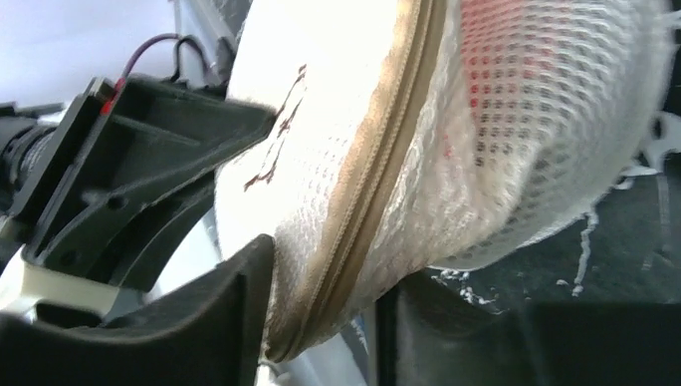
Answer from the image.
Operator: Which is more close to camera, the spot at x=482, y=35 or the spot at x=144, y=254?
[A] the spot at x=144, y=254
[B] the spot at x=482, y=35
Robot: B
Operator: The spot at x=134, y=1 is further than the spot at x=582, y=10 by how much?
[A] 81.5 centimeters
[B] 41.2 centimeters
[C] 114.5 centimeters
[D] 58.0 centimeters
Robot: D
Operator: I'd like the distance from the camera to the spot at x=54, y=202.
[A] 29.7 centimeters
[B] 19.8 centimeters
Robot: B
Operator: how far between the spot at x=54, y=202 and the spot at x=86, y=6
[A] 59.7 centimeters
[B] 109.6 centimeters
[C] 32.5 centimeters
Robot: A
Operator: checking depth order, the spot at x=114, y=279 or the spot at x=86, y=6 nearer the camera?
[A] the spot at x=86, y=6
[B] the spot at x=114, y=279
Robot: B
Operator: How far is the spot at x=582, y=10 to the spot at x=114, y=279?
[A] 15.8 centimeters
[B] 32.9 centimeters
[C] 22.8 centimeters
Robot: C
